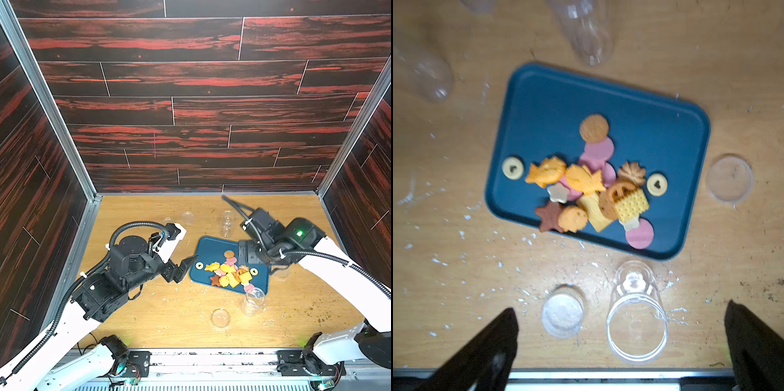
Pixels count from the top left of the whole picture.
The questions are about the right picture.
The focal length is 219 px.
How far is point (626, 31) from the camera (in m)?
0.33
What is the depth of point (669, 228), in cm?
33.0
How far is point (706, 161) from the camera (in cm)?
32.9
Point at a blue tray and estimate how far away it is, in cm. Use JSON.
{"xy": [539, 102], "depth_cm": 33.6}
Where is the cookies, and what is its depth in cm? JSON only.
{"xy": [590, 183], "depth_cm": 31.3}
